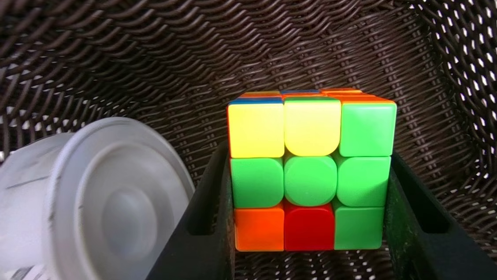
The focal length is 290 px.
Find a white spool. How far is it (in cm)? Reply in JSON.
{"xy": [97, 213], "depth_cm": 11.5}
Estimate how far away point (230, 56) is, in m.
0.183
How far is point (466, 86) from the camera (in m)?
0.170
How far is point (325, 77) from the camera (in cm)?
19.1
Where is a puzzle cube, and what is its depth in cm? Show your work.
Pixel: (310, 169)
Edge pixels: (284, 181), (336, 181)
Span in the image = 336 - 284 = 52 px
True span ~ 2.0 cm
Distance from the camera = focal length * true span / span in the image = 290 * 2.0 / 52 = 11.2 cm
